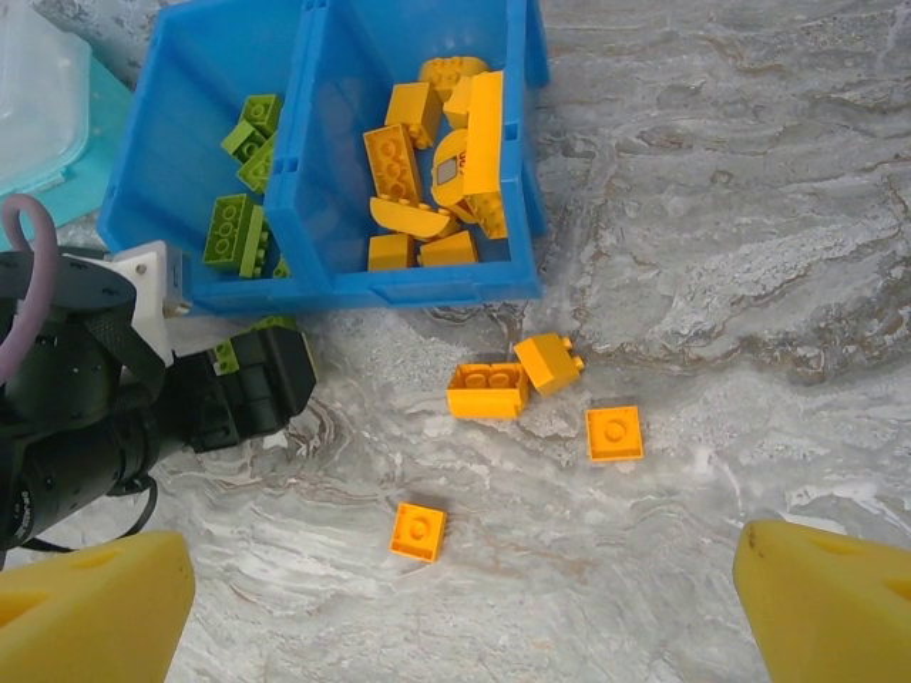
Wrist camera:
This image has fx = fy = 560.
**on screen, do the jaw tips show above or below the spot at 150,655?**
Above

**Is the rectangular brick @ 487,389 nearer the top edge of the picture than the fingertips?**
Yes

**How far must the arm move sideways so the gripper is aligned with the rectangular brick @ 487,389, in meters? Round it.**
Right 0.02 meters

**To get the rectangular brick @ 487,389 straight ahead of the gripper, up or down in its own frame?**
Down

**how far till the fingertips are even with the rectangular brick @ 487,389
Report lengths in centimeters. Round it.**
23 centimeters

